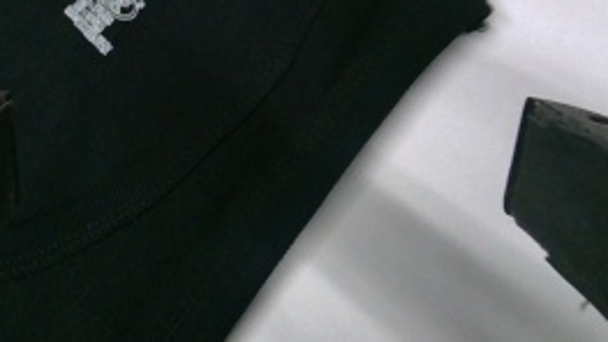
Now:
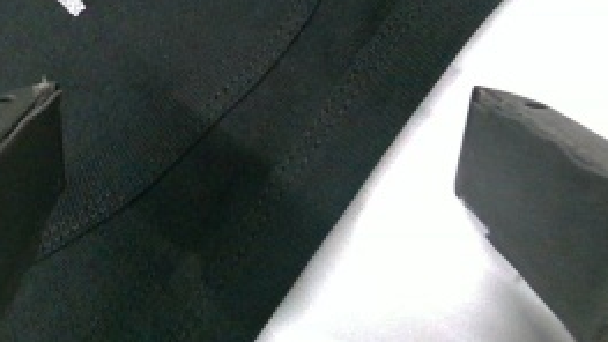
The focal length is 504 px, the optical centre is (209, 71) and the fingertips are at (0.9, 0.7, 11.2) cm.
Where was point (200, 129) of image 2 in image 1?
[204, 150]
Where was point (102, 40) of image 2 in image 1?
[127, 76]
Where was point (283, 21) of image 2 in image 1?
[270, 66]
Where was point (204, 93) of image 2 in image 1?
[207, 122]
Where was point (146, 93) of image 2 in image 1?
[162, 121]
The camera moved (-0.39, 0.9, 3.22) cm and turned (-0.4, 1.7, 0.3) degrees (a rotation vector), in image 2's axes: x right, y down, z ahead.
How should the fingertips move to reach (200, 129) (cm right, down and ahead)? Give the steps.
Same point in image 1: (204, 150)
Lens distortion: small
Corrected for the turn = (204, 150) rotated by (0.4, -1.7, -0.3) degrees = (189, 147)
Parallax in y = 147 - 129 = 18 px
Pixels from centre = 147 - 71 = 76 px
Depth = (focal length * move down - pixels from centre * move ahead) / parallax = (504 * 0.9 - 76 * 3.22) / 18 = (453.6 - 244.72) / 18 = 208.88 / 18 = 11.6 cm
Right of the camera = (x - centre x) * depth / focal length = (200 - 209) * 11.6 / 504 = -0.2 cm
Down from the camera = (y - centre y) * depth / focal length = (129 - 71) * 11.6 / 504 = 1.3 cm
From the fingertips = (right, down, depth) - fingertips = (-0.2, 1.3, 11.6) - (0.9, 0.7, 11.2) = (-1.1, 0.6, 0.4) cm
Between the fingers? yes
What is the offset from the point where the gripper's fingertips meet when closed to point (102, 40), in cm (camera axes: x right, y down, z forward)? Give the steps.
Same point in image 1: (127, 76)
Lens distortion: small
Corrected for the turn = (127, 76) rotated by (0.4, -1.7, -0.3) degrees = (112, 73)
Parallax in y = 73 - 40 = 33 px
Pixels from centre = 73 - 71 = 2 px
Depth = (focal length * move down - pixels from centre * move ahead) / parallax = (504 * 0.9 - 2 * 3.22) / 33 = (453.6 - 6.44) / 33 = 447.16 / 33 = 13.6 cm
Right of the camera = (x - centre x) * depth / focal length = (102 - 209) * 13.6 / 504 = -2.9 cm
Down from the camera = (y - centre y) * depth / focal length = (40 - 71) * 13.6 / 504 = -0.8 cm
From the fingertips = (right, down, depth) - fingertips = (-2.9, -0.8, 13.6) - (0.9, 0.7, 11.2) = (-3.8, -1.5, 2.4) cm
Between the fingers? no
